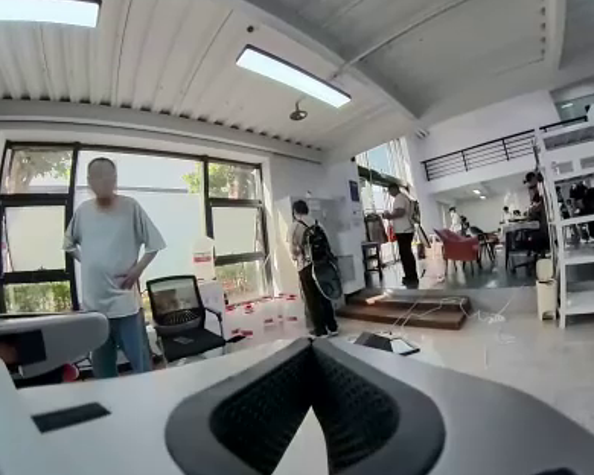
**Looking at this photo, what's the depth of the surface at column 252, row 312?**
Looks like 100.6 in.

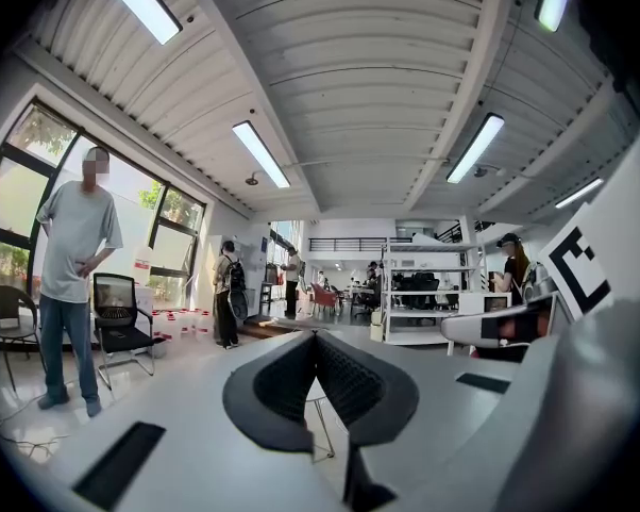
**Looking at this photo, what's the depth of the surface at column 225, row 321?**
Looks like 79.9 in.

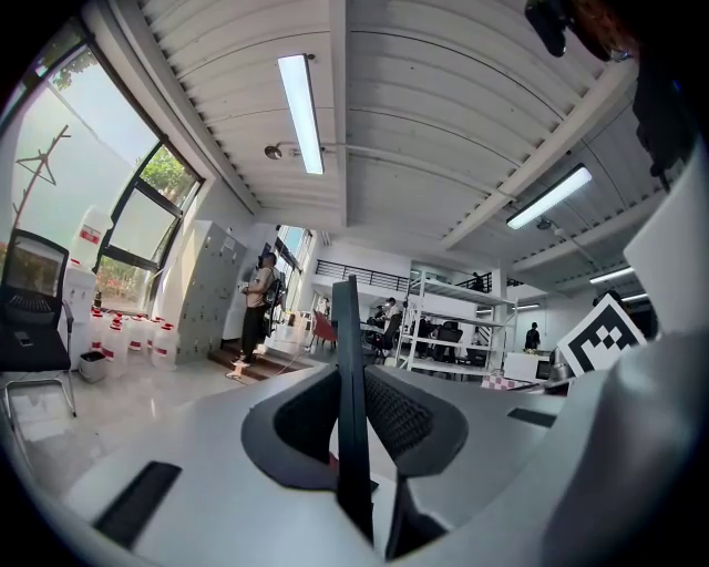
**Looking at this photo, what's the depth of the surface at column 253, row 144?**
Looks like 63.5 in.

